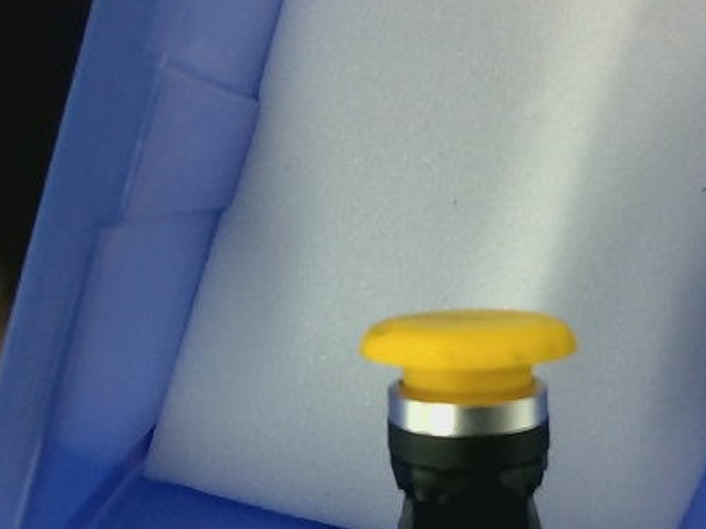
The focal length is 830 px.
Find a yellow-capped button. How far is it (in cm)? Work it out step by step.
Pixel: (458, 356)
Edges: (365, 356), (563, 356)
Size in pixels = 563 - 365 = 198 px
Physical size ≈ 3.5 cm
Distance from the camera = focal length * physical size / size in pixels = 830 * 3.5 / 198 = 14.7 cm
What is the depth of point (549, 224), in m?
0.262
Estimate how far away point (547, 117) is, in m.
0.256
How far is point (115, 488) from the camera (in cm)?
23.8
